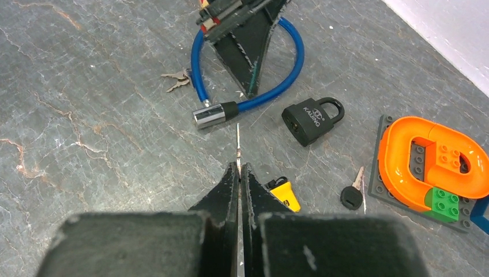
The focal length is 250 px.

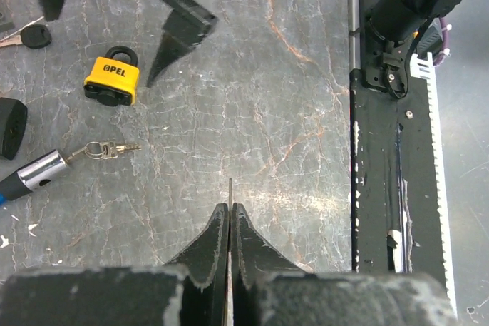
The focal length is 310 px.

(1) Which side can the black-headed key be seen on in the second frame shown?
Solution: left
